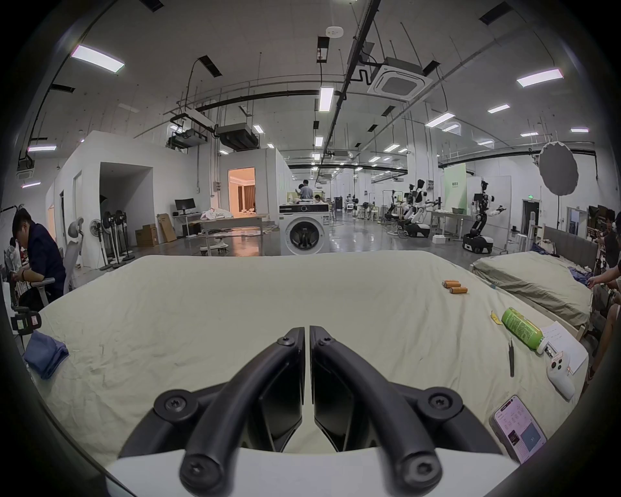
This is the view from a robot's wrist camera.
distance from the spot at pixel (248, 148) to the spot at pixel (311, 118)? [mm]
Around 3494 millimeters, point to point.
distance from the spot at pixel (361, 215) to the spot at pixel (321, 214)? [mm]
Around 5934 millimeters, point to point.
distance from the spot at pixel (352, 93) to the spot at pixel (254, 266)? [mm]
Around 7359 millimeters, point to point.
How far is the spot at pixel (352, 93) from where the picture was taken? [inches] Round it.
About 198 inches.
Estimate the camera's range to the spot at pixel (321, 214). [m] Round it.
The depth is 2.10 meters.
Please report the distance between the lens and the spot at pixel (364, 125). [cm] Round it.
About 737 centimeters from the camera.
